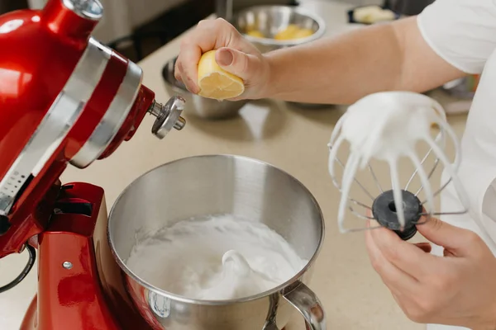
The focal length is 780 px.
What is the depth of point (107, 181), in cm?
113.8
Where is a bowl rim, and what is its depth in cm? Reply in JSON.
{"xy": [217, 302], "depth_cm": 77.4}
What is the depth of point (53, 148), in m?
0.77
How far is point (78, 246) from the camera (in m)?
0.83
